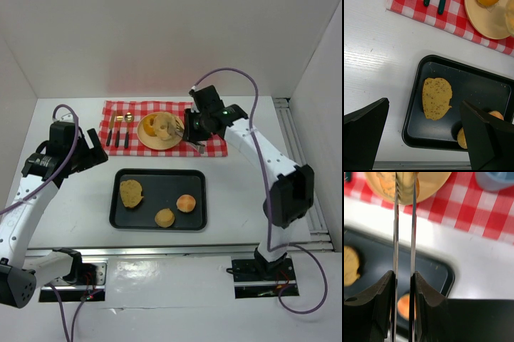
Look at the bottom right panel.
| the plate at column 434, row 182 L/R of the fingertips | right |
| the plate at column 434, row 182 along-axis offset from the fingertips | 7.9 in |
